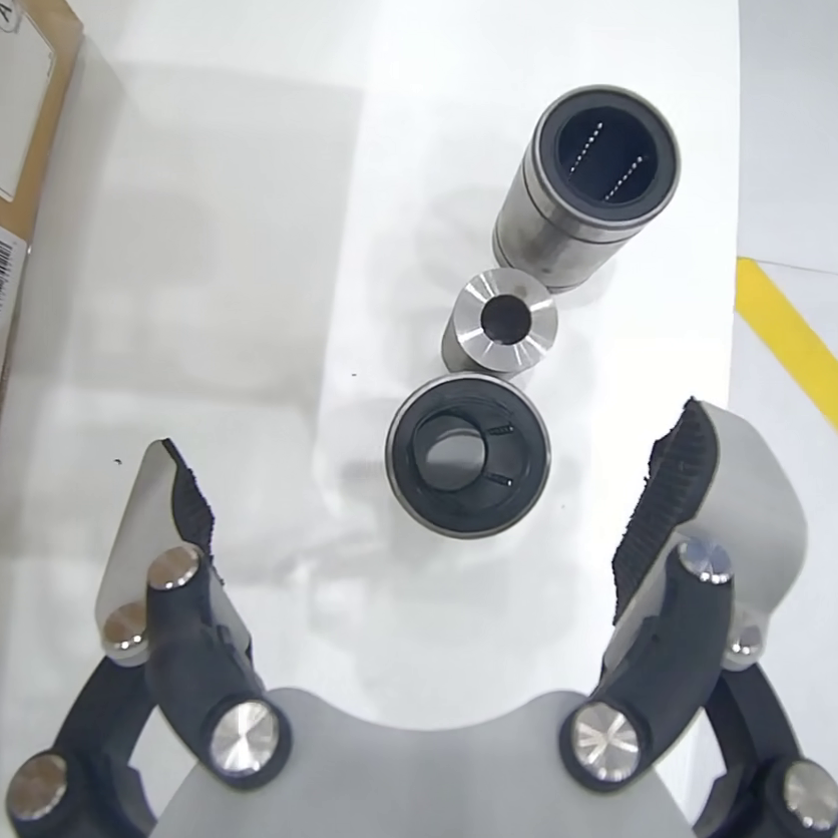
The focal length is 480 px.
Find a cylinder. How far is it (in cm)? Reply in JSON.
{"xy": [598, 171], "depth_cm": 18.9}
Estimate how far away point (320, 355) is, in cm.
21.3
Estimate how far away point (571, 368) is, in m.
0.219
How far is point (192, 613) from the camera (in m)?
0.076
